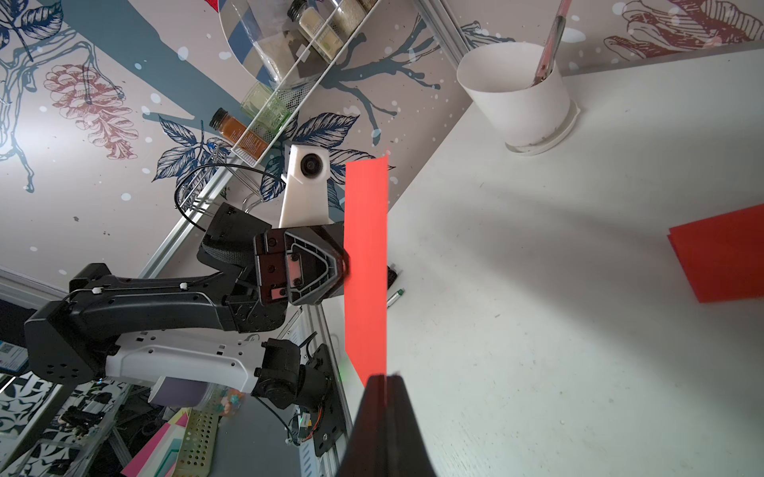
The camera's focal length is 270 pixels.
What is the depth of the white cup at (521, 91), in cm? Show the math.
Real size ≈ 17.8 cm
Endpoints: (486, 45), (554, 134)
Size in the image = √((554 − 486)² + (134 − 45)²) = 112 px
Distance = focal length × real size ÷ size in the image = 270 × 17.8 ÷ 112 = 42.9 cm
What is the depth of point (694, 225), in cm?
22.3
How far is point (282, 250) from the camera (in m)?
0.232
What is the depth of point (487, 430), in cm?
30.9
